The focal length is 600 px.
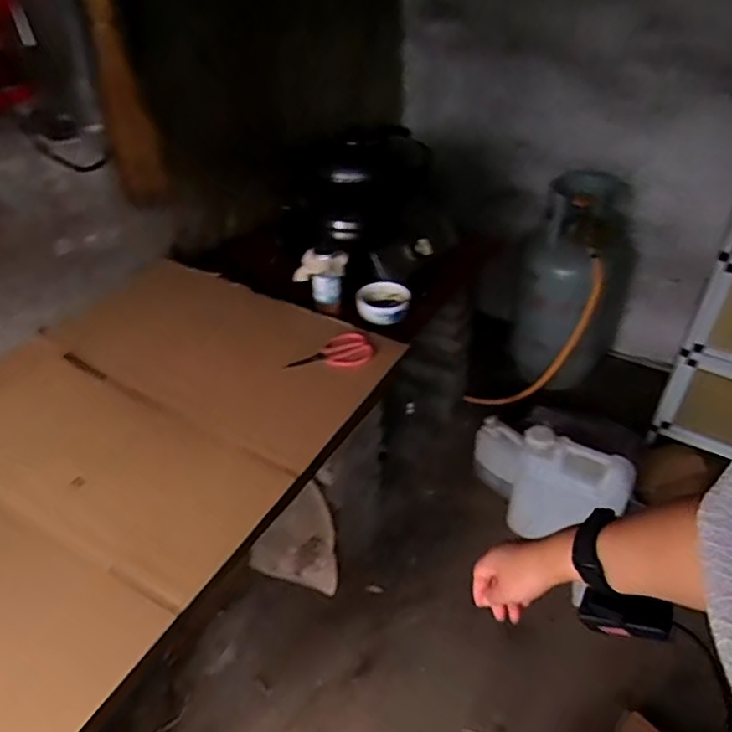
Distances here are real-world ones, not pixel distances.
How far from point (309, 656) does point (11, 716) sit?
0.85m

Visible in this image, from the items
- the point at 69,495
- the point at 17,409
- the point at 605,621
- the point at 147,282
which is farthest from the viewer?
the point at 147,282

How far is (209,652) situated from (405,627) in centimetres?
46.8

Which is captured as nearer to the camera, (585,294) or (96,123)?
(96,123)

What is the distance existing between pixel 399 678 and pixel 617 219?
1.34m

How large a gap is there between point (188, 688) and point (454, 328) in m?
1.10

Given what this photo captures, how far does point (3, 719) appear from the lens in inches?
25.08

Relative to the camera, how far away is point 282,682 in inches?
53.07

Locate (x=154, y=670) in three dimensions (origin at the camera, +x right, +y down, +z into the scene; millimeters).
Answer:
(-470, 677, 1329)

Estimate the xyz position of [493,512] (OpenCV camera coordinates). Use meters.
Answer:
(0.349, 0.402, 1.636)

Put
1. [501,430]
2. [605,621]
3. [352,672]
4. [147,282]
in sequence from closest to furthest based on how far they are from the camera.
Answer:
[605,621], [147,282], [352,672], [501,430]

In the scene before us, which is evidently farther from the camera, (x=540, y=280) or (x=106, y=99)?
(x=540, y=280)

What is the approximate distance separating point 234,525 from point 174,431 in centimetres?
19.7

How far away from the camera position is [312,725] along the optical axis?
1.23 metres

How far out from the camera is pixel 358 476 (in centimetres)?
149.7

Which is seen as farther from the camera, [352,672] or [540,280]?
[540,280]

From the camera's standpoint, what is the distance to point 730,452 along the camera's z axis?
1.55 metres

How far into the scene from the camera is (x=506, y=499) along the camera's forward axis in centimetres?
164.6

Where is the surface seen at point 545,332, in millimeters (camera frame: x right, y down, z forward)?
(528, -97, 1757)

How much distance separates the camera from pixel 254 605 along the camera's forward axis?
1.46 meters

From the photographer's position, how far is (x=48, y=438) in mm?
927

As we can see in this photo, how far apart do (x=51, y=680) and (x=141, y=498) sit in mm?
240

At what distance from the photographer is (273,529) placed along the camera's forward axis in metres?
1.40
